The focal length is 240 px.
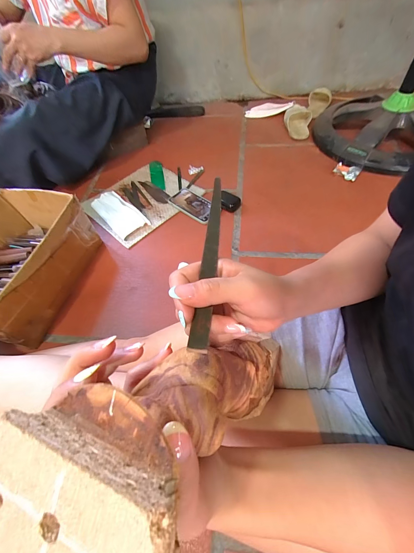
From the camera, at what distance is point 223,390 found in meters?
0.165

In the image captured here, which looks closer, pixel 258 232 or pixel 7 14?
pixel 258 232

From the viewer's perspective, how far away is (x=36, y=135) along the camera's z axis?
2.196 ft

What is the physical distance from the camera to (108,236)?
2.288ft

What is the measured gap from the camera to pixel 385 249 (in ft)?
0.993

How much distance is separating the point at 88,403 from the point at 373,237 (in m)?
0.358

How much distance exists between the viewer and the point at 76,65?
735mm

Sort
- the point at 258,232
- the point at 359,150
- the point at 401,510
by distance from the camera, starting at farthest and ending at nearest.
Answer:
the point at 359,150
the point at 258,232
the point at 401,510

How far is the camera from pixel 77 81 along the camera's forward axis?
81.1cm

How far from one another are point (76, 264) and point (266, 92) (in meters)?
1.134

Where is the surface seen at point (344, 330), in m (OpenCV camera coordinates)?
(0.187, 0.074, 0.331)

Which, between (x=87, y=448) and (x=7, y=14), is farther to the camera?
(x=7, y=14)

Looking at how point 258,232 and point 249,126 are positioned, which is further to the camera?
point 249,126

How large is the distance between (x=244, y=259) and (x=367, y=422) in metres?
0.405

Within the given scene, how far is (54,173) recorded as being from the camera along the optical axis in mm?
786

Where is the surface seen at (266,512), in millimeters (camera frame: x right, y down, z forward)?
(41, 164, 169)

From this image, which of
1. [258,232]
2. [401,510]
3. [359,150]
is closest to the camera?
[401,510]

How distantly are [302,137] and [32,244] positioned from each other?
3.150 feet

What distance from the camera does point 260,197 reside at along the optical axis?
0.747 m

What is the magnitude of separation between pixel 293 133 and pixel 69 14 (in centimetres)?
76.8

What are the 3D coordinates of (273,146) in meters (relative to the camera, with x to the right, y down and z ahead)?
(0.248, -0.488, 0.911)

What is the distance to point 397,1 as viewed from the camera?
957mm

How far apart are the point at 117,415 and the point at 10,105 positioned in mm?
1016
